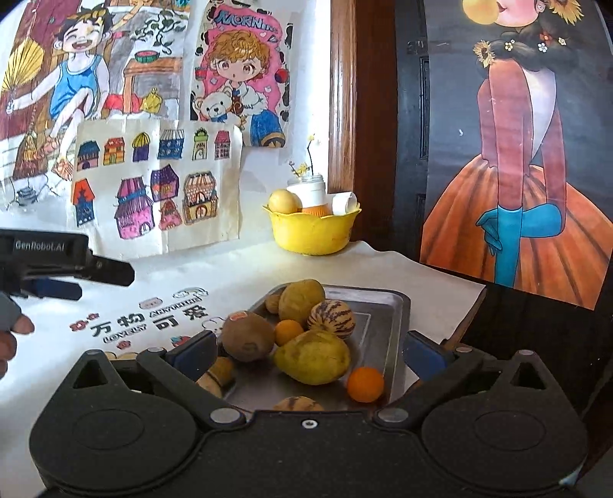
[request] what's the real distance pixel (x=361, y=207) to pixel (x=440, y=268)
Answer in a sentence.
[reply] It comes to 31.5 centimetres.
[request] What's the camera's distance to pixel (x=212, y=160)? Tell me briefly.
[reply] Maybe 54.0 centimetres.
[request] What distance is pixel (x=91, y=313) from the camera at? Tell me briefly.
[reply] Around 34.3 centimetres.
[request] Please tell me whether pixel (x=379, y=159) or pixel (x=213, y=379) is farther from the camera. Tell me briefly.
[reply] Pixel (x=379, y=159), by depth.
